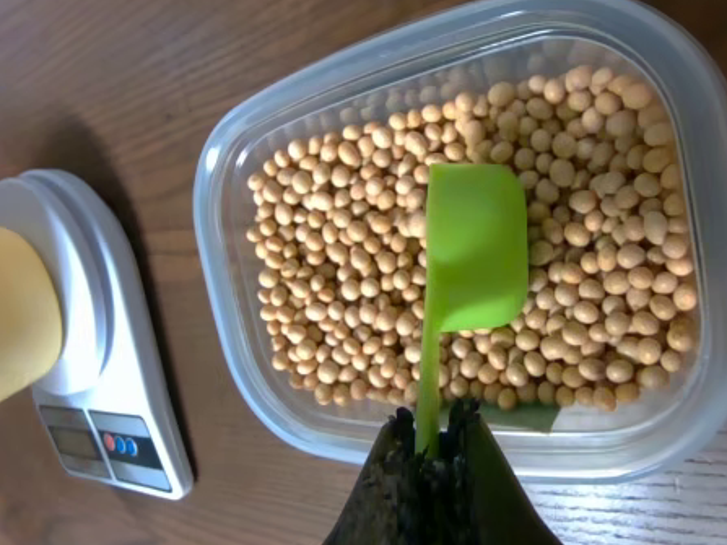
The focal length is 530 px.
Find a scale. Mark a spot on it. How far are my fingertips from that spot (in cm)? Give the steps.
Where the fingertips would meet: pixel (416, 465), depth ≈ 9.5 cm
Scale: pixel (100, 396), depth ≈ 34.2 cm
Forward = object depth - fingertip depth = 34.2 - 9.5 = 24.7 cm
Right of the fingertips ≈ -20.7 cm
Down from the fingertips ≈ 4.6 cm
Straight-line distance = √(forward² + right² + down²) = √(24.7² + (-20.7)² + 4.6²) = 32.6 cm
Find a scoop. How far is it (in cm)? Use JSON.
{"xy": [478, 283], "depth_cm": 11.9}
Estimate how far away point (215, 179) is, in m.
0.174
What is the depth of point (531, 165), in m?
0.153
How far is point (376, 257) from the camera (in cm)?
17.3
